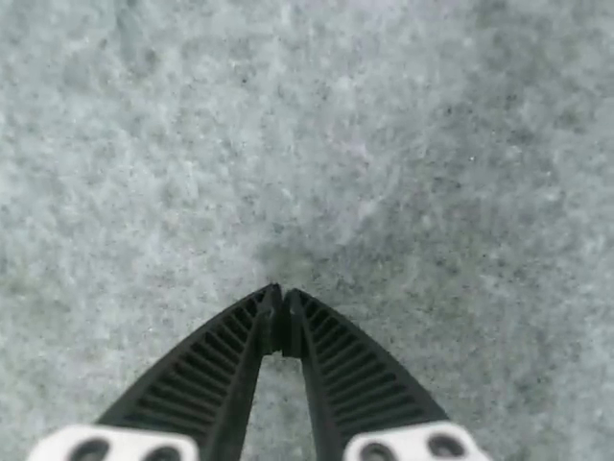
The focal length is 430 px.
The spot at (x=599, y=344) sits 13.2 centimetres from the camera.
The spot at (x=364, y=230) sits 13.2 centimetres from the camera.
As far as I can tell, the spot at (x=495, y=398) is 13.2 centimetres from the camera.
Between the spot at (x=599, y=344) and the spot at (x=340, y=77), the distance is 11.3 centimetres.
In camera coordinates, the spot at (x=340, y=77) has a depth of 13.1 centimetres.
From the lens, the spot at (x=67, y=204) is about 13.4 centimetres away.
